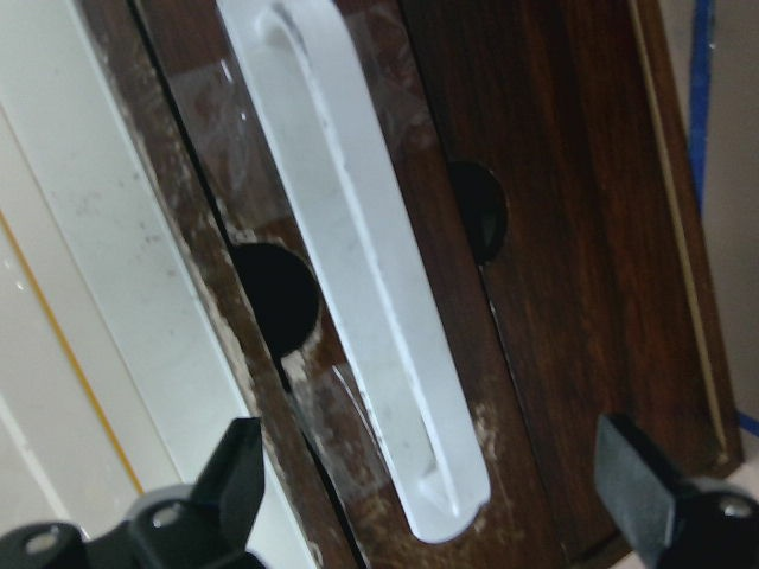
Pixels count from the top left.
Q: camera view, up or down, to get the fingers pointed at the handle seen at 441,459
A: down
